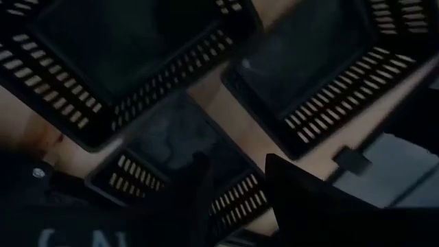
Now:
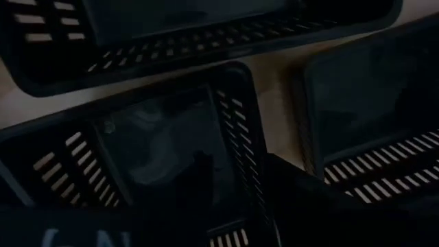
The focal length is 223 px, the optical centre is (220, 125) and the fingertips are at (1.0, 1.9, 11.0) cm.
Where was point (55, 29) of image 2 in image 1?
[86, 111]
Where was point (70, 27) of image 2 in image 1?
[92, 104]
